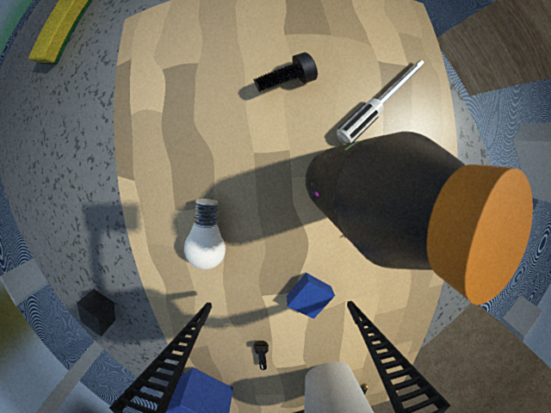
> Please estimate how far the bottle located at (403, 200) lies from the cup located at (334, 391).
around 21.8 centimetres
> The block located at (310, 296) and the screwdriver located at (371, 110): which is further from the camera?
the block
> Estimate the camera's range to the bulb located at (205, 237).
around 14.0 centimetres
